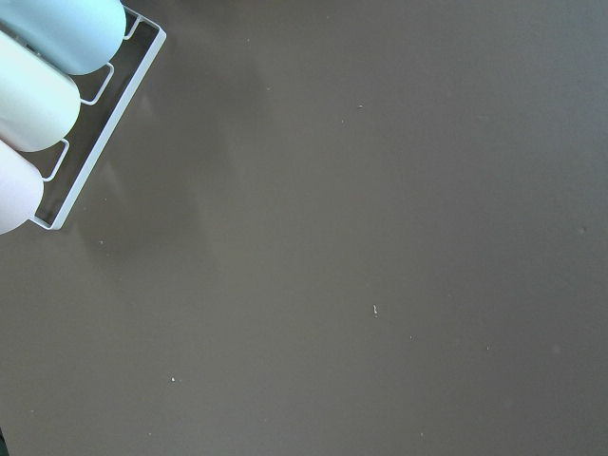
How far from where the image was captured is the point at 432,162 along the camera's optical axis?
0.414 m

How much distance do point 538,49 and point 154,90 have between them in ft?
1.203

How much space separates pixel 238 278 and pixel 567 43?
377 mm

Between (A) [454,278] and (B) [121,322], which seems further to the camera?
(B) [121,322]

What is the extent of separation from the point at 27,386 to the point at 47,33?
34.0 cm

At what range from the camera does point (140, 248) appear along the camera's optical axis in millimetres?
437

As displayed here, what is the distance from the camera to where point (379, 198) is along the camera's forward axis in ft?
1.370

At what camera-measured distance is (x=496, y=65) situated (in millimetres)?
410

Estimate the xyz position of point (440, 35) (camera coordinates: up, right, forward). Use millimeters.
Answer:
(183, 128, 414)

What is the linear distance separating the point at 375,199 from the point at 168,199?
202 mm

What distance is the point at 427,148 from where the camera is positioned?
1.359 ft

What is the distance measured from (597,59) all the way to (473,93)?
11.5 cm

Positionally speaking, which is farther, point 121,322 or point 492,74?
point 121,322

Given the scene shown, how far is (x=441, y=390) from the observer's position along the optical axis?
410 mm

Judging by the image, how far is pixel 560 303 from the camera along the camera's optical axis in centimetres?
40.2

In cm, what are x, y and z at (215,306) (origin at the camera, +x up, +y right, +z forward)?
(-7.4, -8.7, 43.0)

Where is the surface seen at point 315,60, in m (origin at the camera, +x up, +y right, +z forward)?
(0.163, 0.011, 0.424)

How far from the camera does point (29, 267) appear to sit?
44.7 centimetres

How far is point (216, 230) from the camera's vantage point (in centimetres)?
43.0

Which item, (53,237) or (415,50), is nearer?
(415,50)

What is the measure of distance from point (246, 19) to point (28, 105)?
0.699ft
